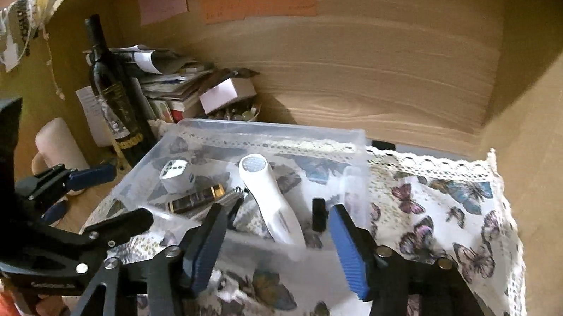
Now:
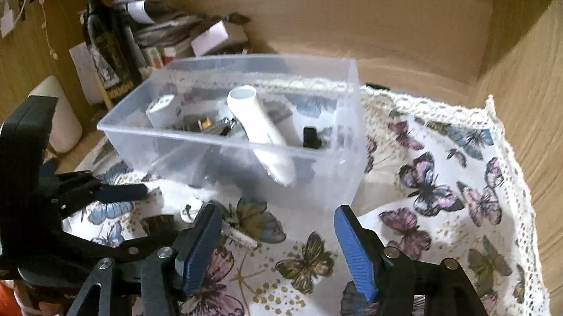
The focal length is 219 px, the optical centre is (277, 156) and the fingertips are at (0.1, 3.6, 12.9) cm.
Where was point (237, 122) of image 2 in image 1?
[249, 193]
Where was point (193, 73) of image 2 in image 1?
[203, 130]
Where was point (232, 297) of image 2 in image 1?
out of view
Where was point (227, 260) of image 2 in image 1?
out of view
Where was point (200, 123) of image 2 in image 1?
[213, 191]
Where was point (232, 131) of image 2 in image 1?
[245, 201]
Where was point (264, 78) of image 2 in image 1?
[274, 139]
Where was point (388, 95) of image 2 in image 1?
[393, 155]
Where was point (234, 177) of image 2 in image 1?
[248, 249]
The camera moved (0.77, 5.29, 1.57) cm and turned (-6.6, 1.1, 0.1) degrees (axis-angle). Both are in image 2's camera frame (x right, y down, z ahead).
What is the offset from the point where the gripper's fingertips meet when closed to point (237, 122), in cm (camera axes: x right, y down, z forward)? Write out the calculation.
Match in image 1: (249, 193)
Lens distortion: small
Corrected for the turn = (249, 193) rotated by (6.6, -1.1, -0.1) degrees = (245, 168)
Parallax in y = 168 - 122 = 46 px
Pixels from centre = 168 - 156 = 12 px
Depth = (focal length · move down - pixels from centre · move ahead) / parallax = (219 · 5.29 - 12 · 1.57) / 46 = (1158.51 - 18.84) / 46 = 1139.67 / 46 = 24.8 cm
Right of the camera = (x - centre x) · depth / focal length = (237 - 277) · 24.8 / 219 = -4.5 cm
Down from the camera = (y - centre y) · depth / focal length = (122 - 156) · 24.8 / 219 = -3.9 cm
Offset = (right, down, depth) - fingertips = (-4.5, -3.9, 24.8) - (0.1, 3.6, 12.9) = (-4.6, -7.5, 11.9) cm
Between the fingers? no
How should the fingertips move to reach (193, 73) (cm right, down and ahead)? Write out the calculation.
Match in image 1: (203, 130)
Lens distortion: too large to triangulate
Depth by eye ≈ 29.9 cm
Right of the camera ≈ -12.9 cm
Down from the camera ≈ -12.8 cm
Offset = (right, down, depth) - fingertips = (-12.9, -12.8, 29.9) - (0.1, 3.6, 12.9) = (-13.0, -16.4, 17.0) cm
Between the fingers? no
